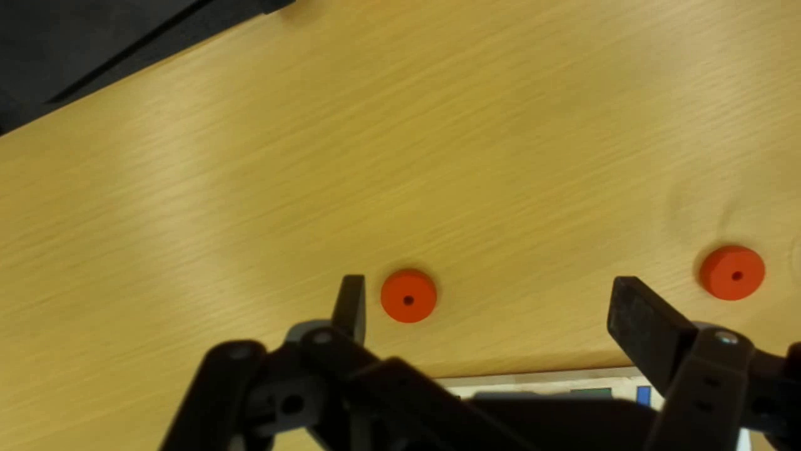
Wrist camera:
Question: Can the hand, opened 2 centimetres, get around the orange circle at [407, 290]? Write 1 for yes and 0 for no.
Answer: 0

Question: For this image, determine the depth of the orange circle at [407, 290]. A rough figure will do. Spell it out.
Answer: thirty centimetres

